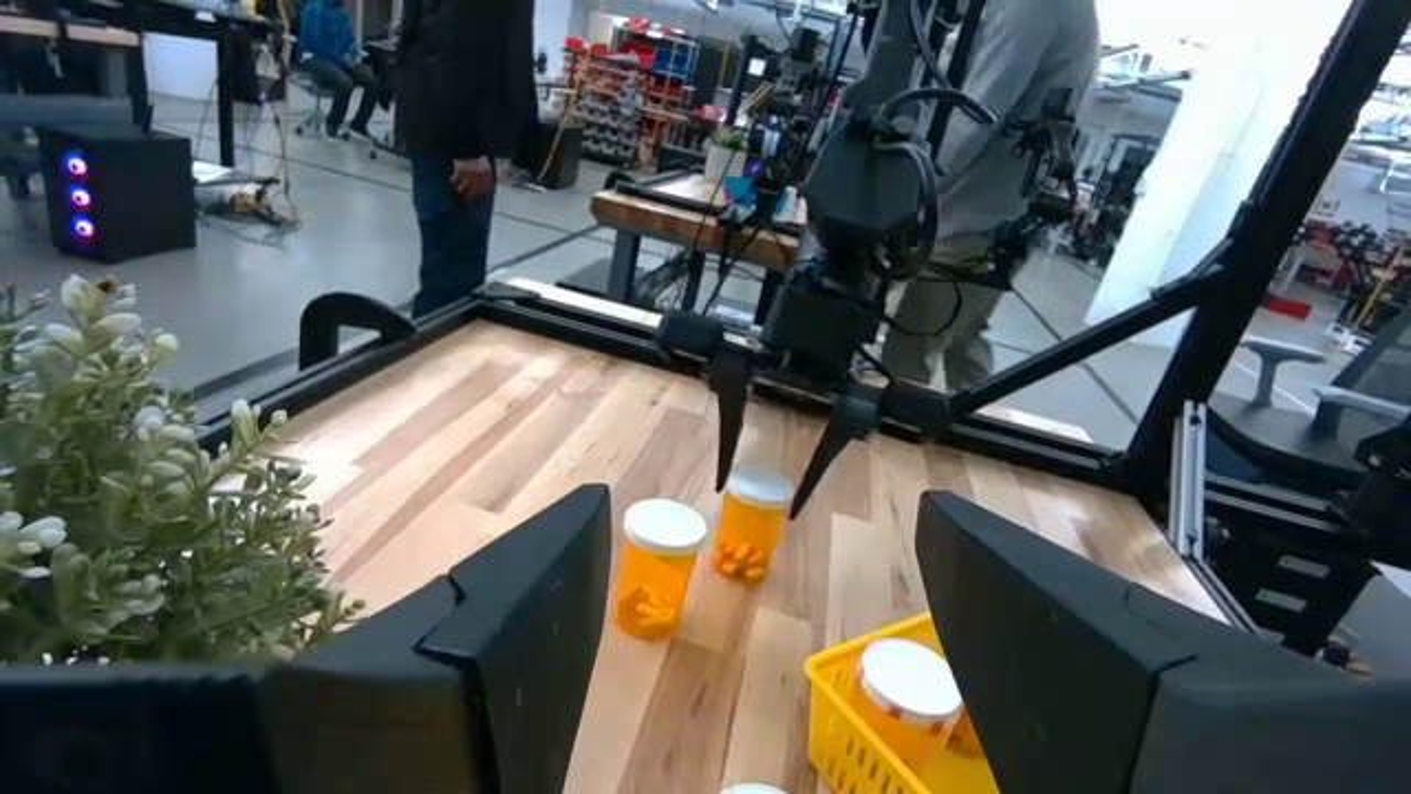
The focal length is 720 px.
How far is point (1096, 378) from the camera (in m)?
3.590
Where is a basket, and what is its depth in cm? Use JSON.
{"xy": [854, 748], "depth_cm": 30.7}
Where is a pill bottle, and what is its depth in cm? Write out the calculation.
Location: (664, 528)
Edges: (631, 634), (672, 502)
Apparent size = sqrt((672 - 631)**2 + (634 - 502)**2) = 138 px
True size ~ 7.7 cm
Distance from the camera = focal length * true size / apparent size = 720 * 7.7 / 138 = 40.2 cm
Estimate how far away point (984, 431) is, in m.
0.757
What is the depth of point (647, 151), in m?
4.472
